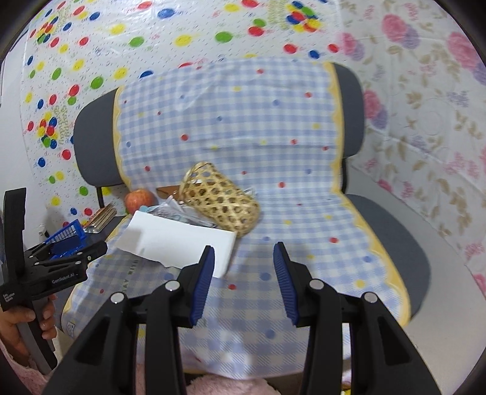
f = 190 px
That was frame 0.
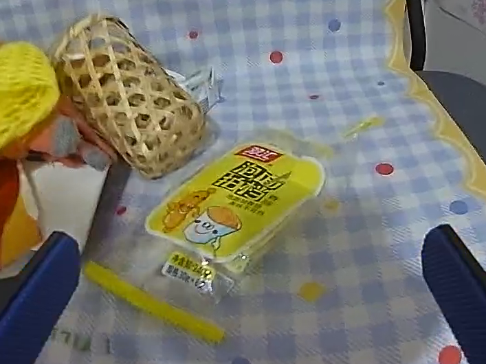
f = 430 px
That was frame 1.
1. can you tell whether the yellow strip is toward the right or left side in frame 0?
right
